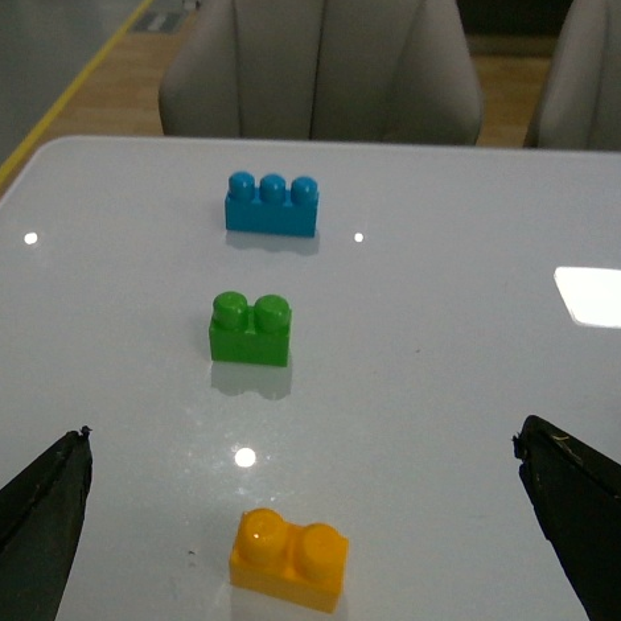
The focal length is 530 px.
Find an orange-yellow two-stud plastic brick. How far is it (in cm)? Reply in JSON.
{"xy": [291, 562], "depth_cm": 29.0}
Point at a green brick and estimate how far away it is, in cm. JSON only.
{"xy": [247, 333], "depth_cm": 42.2}
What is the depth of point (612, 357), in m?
0.452
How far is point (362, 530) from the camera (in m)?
0.350
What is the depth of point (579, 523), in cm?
8.4
